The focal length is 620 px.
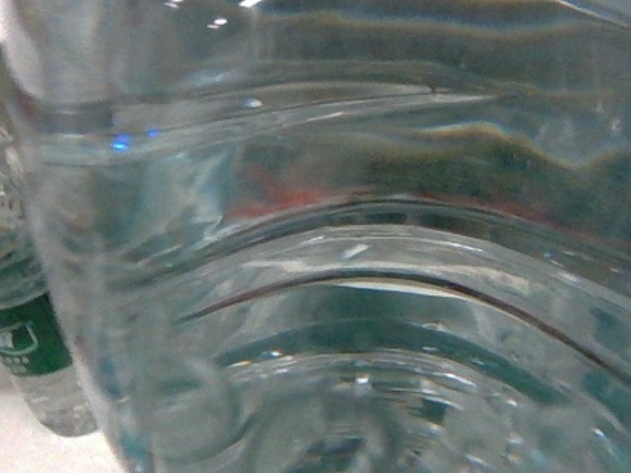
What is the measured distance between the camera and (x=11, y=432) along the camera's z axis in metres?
0.43

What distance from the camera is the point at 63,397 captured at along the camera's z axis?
0.39 meters

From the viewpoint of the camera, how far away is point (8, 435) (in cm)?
42.7

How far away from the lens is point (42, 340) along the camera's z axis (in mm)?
367

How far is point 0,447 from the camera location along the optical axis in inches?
16.45

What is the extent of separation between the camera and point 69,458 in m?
0.40

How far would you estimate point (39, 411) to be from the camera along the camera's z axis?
0.40 m
